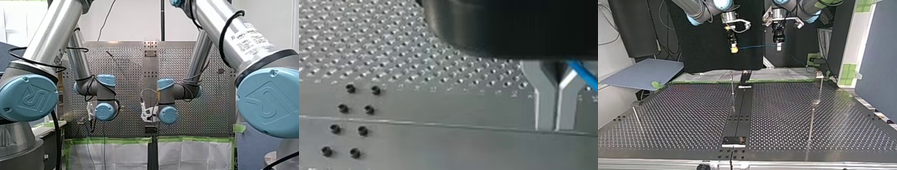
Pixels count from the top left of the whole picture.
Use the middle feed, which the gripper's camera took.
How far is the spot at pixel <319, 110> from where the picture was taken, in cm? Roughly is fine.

Approx. 58cm

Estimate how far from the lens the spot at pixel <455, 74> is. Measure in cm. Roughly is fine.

Approx. 60cm

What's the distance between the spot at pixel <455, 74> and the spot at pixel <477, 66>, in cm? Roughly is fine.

Approx. 3cm

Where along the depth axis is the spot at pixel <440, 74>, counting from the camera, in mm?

Approx. 603mm

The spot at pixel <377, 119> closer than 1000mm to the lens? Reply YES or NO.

YES

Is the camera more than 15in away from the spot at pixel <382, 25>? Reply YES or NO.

YES

